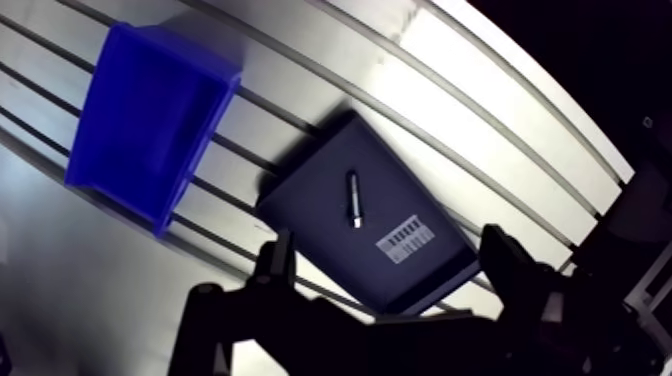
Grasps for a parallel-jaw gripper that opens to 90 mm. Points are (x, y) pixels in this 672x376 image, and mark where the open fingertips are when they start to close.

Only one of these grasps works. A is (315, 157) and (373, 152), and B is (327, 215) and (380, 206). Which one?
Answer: B

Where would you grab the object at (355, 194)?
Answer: [[325, 195], [383, 207]]

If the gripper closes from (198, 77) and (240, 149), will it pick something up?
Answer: No

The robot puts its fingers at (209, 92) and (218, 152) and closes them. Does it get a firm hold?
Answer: No

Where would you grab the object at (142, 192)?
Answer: [[74, 116], [118, 140]]

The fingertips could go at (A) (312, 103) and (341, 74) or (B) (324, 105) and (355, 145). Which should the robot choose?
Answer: B

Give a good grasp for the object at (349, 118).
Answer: [[382, 168], [394, 125]]

